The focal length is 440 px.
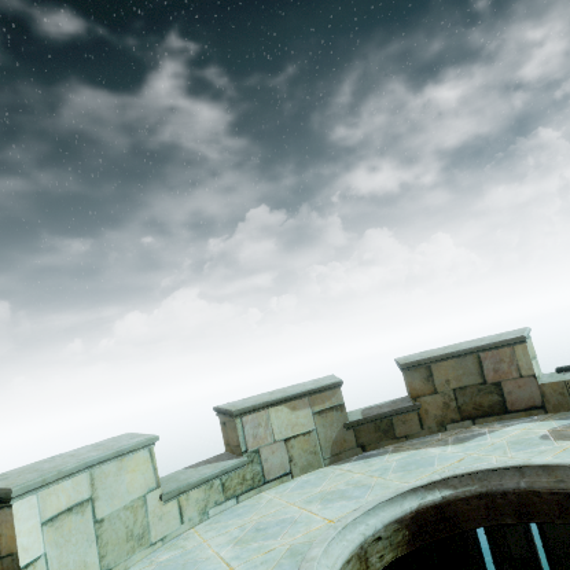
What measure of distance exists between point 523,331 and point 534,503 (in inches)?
141

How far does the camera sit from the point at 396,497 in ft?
17.5

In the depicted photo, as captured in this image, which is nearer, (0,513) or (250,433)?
(0,513)

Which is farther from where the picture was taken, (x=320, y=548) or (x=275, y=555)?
(x=275, y=555)

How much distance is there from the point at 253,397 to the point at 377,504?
3475 mm

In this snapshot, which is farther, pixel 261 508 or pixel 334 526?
pixel 261 508

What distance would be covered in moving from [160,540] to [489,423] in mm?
5746

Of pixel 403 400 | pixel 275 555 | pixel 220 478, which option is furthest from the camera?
pixel 403 400

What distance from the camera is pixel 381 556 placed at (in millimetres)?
4988

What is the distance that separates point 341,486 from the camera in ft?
21.2

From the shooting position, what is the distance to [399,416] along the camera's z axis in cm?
825

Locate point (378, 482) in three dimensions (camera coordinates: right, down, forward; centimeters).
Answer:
(137, 288, 616)

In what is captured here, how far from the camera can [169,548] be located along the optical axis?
594 centimetres

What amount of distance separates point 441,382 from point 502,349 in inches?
50.9

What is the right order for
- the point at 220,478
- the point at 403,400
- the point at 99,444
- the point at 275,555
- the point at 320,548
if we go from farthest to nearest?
1. the point at 403,400
2. the point at 220,478
3. the point at 99,444
4. the point at 275,555
5. the point at 320,548

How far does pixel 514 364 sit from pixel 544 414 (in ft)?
3.22

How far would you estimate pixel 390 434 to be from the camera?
821 centimetres

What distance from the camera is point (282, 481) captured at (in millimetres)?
7619

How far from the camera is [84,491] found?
5450 millimetres

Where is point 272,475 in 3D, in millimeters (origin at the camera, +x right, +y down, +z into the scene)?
(-165, 3308, 7566)

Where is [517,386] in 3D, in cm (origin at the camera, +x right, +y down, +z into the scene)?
(426, 190, 754)

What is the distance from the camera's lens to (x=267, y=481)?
7502 millimetres

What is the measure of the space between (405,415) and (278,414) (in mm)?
2476
